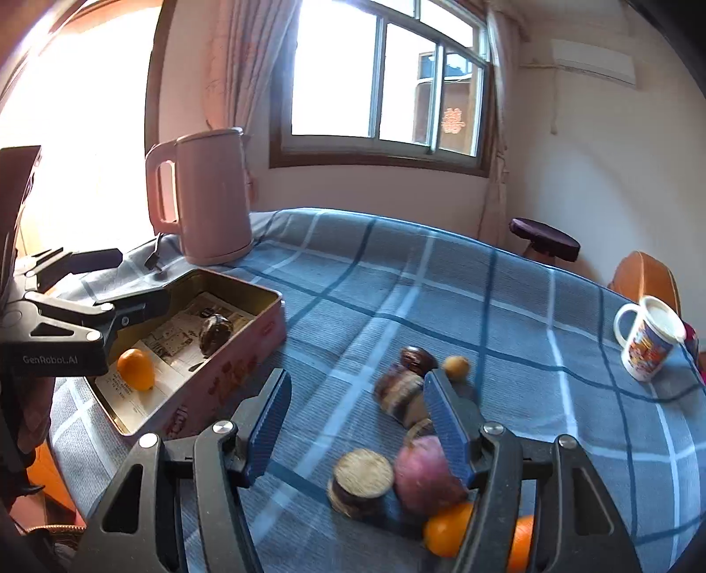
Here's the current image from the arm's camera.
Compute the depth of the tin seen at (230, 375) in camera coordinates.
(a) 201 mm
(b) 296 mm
(a) 201 mm
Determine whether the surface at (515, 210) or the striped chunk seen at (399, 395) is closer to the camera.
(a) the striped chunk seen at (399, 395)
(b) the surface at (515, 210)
(a) the striped chunk seen at (399, 395)
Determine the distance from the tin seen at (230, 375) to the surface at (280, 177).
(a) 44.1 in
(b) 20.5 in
(a) 44.1 in
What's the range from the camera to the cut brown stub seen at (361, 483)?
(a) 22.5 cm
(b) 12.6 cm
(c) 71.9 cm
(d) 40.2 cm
(b) 12.6 cm
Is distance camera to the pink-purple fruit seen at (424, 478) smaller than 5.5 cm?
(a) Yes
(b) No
(b) No
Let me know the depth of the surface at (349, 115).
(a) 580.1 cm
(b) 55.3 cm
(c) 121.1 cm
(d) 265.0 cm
(c) 121.1 cm
